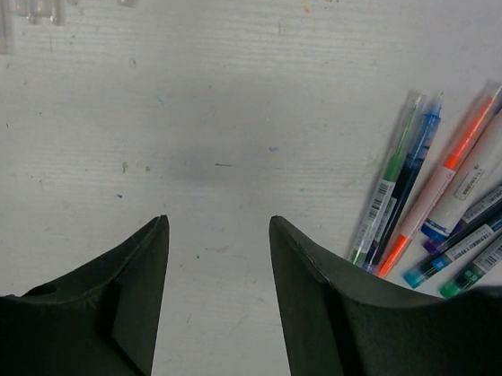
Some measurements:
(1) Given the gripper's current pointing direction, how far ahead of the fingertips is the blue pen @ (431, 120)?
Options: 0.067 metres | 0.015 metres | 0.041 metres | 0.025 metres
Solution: 0.067 metres
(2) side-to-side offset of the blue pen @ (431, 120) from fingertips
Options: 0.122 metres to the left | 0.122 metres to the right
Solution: 0.122 metres to the right
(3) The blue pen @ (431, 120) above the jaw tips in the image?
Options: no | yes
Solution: yes
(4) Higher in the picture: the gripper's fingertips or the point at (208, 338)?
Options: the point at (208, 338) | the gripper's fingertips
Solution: the gripper's fingertips
